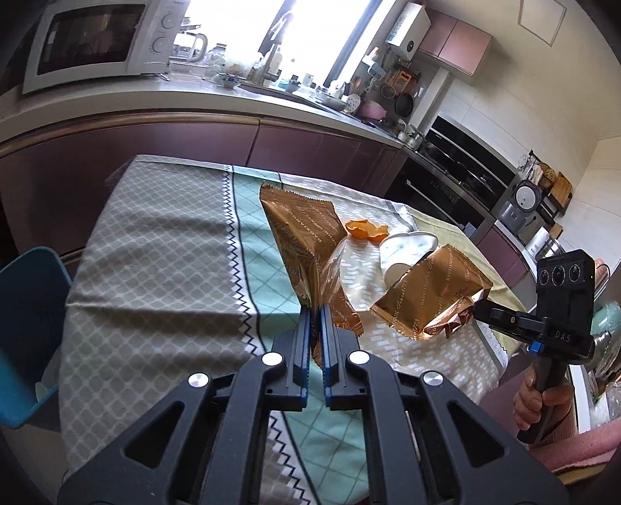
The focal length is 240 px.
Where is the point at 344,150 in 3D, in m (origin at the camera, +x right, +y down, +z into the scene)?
(0.145, -0.474, 1.069)

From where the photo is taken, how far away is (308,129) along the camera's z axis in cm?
78.2

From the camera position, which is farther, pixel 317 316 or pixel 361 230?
pixel 361 230

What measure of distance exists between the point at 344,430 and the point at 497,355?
0.34 metres

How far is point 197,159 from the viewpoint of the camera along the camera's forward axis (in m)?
0.53

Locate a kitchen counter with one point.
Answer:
[128, 101]

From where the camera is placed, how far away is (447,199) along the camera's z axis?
158.5 cm

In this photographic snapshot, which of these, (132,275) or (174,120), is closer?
(132,275)

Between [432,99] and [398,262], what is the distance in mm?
2241

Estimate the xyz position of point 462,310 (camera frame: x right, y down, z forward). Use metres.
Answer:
(0.112, 0.045, 0.151)

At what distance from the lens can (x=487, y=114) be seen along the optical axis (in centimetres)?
148.8

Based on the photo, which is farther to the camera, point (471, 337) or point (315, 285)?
point (471, 337)

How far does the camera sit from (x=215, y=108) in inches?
18.31

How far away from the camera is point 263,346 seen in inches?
6.86

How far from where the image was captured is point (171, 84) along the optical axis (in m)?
0.41

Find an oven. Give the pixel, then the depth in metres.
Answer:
[458,171], 1.570 metres

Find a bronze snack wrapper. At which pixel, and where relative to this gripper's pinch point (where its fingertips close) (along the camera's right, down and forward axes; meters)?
[307, 229], offset (-0.003, -0.046, -0.003)

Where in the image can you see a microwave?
(97, 41)

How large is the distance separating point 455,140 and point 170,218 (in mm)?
2268

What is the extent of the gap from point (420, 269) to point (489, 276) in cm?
55.3

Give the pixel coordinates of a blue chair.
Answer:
[27,330]

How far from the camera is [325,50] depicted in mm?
1284

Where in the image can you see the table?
[163,249]
